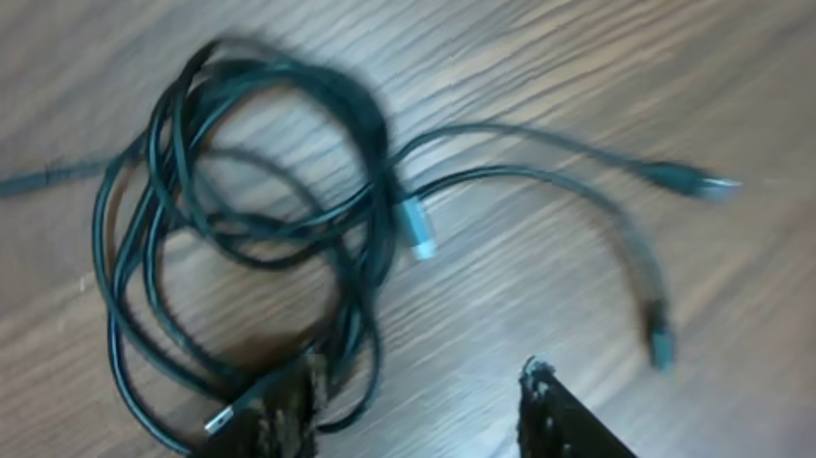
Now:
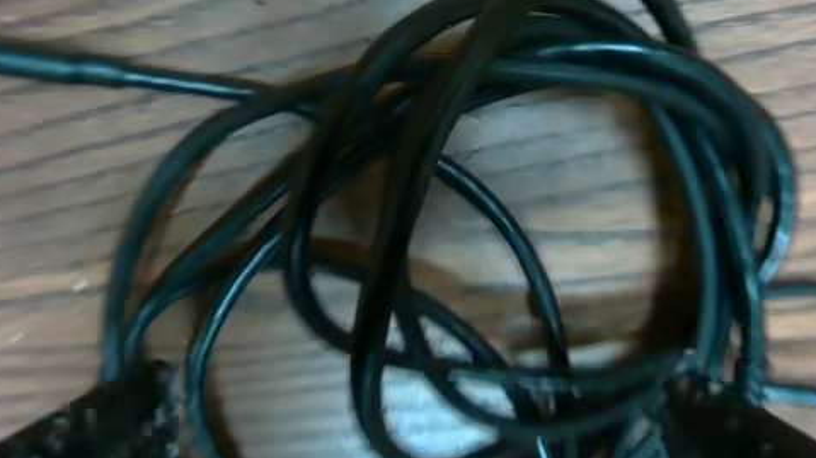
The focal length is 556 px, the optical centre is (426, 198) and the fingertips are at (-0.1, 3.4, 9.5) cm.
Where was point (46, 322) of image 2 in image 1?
[73, 315]
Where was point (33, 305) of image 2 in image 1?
[62, 309]
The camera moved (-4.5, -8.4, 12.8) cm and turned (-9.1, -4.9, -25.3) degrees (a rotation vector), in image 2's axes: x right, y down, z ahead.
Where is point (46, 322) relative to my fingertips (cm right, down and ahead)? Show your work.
Match in image 1: (73, 315)
Lens distortion: small
Without the rotation = (73, 315) rotated by (9.1, 4.9, 25.3) degrees = (139, 81)
Shift in y = 81 - 322 = -241 px
Pixels from centre = 81 - 198 = -117 px
Depth = (focal length × move down - pixels from centre × move ahead) / shift = (556 × (-8.4) - (-117) × 12.8) / (-241) = (-4670.4 - (-1497.6)) / (-241) = -3172.8 / (-241) = 13.2 cm
Right of the camera = (x - centre x) × depth / focal length = (46 - 426) × 13.2 / 556 = -9.0 cm
Down from the camera = (y - centre y) × depth / focal length = (322 - 198) × 13.2 / 556 = 2.9 cm
From the fingertips = (right, down, depth) - fingertips = (-9.0, 2.9, 13.2) - (-0.1, 3.4, 9.5) = (-8.9, -0.5, 3.7) cm
Between the fingers? no
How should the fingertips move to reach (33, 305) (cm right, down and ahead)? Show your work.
Match in image 1: (62, 309)
Lens distortion: small
Without the rotation = (62, 309) rotated by (9.1, 4.9, 25.3) degrees = (131, 71)
Shift in y = 71 - 305 = -234 px
Pixels from centre = 71 - 198 = -127 px
Depth = (focal length × move down - pixels from centre × move ahead) / shift = (556 × (-8.4) - (-127) × 12.8) / (-234) = (-4670.4 - (-1625.6)) / (-234) = -3044.8 / (-234) = 13.0 cm
Right of the camera = (x - centre x) × depth / focal length = (33 - 426) × 13.0 / 556 = -9.2 cm
Down from the camera = (y - centre y) × depth / focal length = (305 - 198) × 13.0 / 556 = 2.5 cm
From the fingertips = (right, down, depth) - fingertips = (-9.2, 2.5, 13.0) - (-0.1, 3.4, 9.5) = (-9.1, -0.9, 3.5) cm
Between the fingers? no
